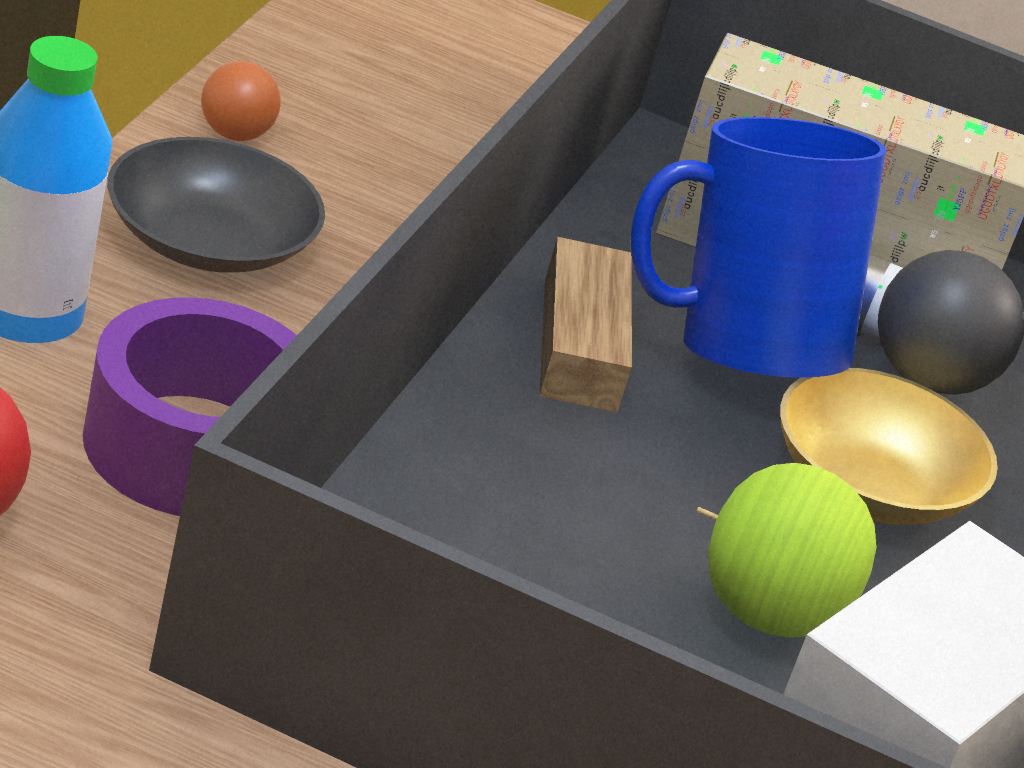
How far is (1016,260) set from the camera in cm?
151.0

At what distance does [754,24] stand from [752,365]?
0.931 ft

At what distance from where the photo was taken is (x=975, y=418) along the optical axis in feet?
4.492

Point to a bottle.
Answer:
(50, 192)

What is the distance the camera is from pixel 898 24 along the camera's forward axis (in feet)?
4.812

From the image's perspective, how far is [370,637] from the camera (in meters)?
1.028

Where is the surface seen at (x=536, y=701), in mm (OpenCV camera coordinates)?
(9, 122, 1012)

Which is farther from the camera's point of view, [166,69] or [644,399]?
[166,69]

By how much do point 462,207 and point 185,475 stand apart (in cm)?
19.1

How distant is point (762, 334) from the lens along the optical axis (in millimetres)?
1289

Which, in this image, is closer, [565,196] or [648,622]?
[648,622]

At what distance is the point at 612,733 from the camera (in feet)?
3.300

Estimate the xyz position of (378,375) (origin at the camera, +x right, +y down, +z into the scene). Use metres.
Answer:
(-0.062, -0.004, 1.215)

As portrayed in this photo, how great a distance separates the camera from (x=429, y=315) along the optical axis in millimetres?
1263

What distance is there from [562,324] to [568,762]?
1.083ft

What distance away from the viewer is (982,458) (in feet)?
4.241

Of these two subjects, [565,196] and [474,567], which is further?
[565,196]

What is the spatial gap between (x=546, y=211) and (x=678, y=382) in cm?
14.4
